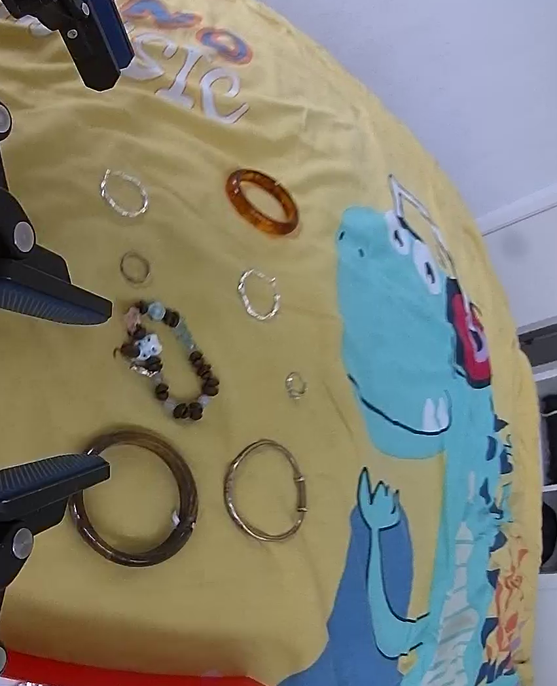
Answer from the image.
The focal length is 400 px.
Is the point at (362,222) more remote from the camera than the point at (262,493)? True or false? true
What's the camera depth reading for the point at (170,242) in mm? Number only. 269
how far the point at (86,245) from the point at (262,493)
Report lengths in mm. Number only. 197
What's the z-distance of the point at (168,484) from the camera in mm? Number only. 213
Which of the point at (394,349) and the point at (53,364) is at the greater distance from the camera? point at (394,349)
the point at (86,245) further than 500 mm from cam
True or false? false
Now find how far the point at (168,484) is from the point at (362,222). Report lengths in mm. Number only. 383
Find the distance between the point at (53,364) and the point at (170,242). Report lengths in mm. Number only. 122
